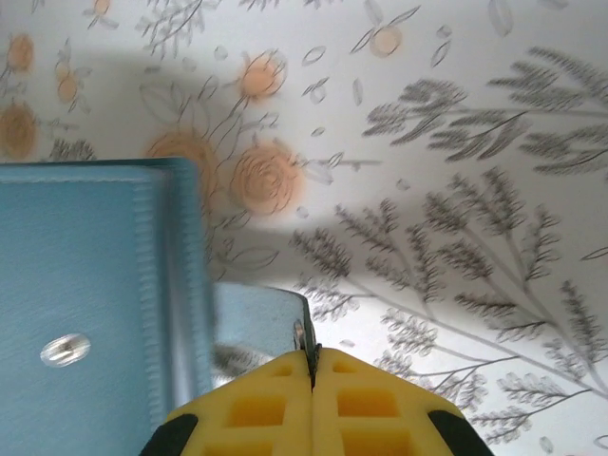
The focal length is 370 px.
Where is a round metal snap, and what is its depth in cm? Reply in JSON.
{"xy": [65, 350], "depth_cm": 11.0}
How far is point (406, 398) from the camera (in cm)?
6.6
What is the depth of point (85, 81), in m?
0.173
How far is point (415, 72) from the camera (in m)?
0.122
